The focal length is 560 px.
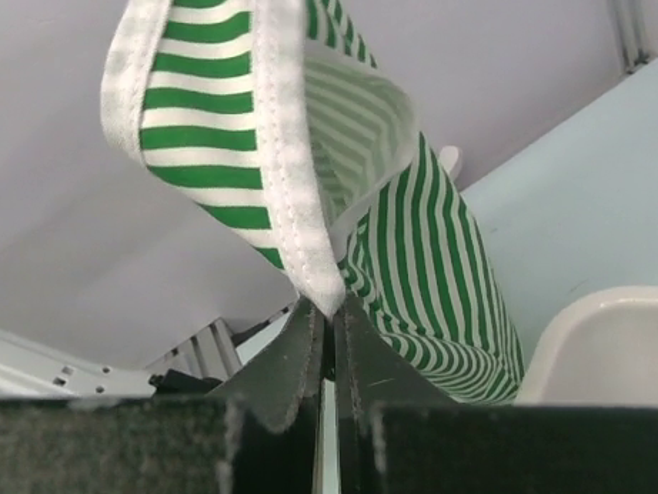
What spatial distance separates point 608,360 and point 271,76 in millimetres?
239

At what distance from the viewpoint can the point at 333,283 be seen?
130 millimetres

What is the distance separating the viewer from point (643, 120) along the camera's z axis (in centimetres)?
67.6

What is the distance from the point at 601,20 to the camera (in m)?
0.806

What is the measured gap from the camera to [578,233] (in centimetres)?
57.1

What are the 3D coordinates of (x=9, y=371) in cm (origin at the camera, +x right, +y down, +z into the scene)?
(-23.1, 9.0, 40.2)

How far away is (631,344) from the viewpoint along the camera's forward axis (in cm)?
27.9

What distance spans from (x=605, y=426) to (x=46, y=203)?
2.255 feet

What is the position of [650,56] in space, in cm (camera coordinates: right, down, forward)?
(48.0, -28.5, 81.9)

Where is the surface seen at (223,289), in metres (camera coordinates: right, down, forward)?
(-0.141, 0.056, 0.746)

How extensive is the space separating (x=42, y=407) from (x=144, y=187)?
0.664 meters

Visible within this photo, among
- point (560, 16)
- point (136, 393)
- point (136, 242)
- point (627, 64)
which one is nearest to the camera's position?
point (136, 393)

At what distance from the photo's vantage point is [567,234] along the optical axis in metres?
0.577

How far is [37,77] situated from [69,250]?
19.7cm

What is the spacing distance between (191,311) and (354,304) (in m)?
0.640

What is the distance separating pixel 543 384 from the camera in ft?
0.840

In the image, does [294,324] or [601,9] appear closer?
[294,324]

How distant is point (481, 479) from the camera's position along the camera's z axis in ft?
0.105

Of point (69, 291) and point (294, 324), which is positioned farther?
point (69, 291)

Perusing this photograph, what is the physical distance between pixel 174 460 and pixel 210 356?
692 mm

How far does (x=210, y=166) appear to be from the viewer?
13.8cm

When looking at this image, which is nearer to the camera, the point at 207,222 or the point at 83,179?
the point at 83,179

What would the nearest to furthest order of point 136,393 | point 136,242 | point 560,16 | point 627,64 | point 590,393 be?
point 590,393 < point 136,393 < point 136,242 < point 560,16 < point 627,64
